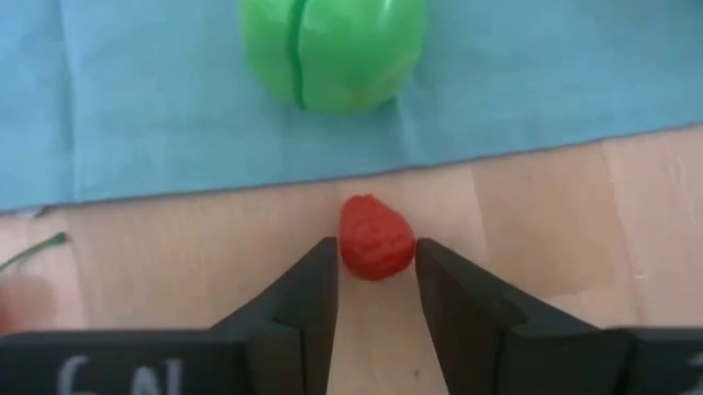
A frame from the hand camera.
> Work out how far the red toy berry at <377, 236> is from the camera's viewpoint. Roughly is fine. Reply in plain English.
The estimated depth of the red toy berry at <377, 236> from the camera is 11 cm.
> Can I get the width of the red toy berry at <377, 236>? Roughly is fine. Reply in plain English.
Measured across, the red toy berry at <377, 236> comes to 2 cm.
